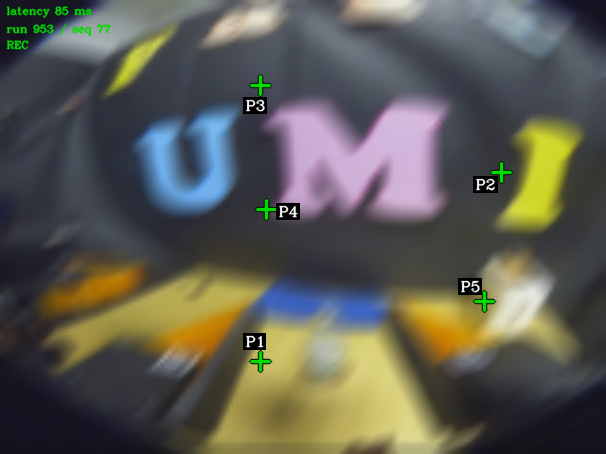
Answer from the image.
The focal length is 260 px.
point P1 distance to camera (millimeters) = 502
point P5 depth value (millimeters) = 525
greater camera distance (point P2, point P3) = point P3
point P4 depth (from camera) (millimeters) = 680
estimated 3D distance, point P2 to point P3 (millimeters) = 655
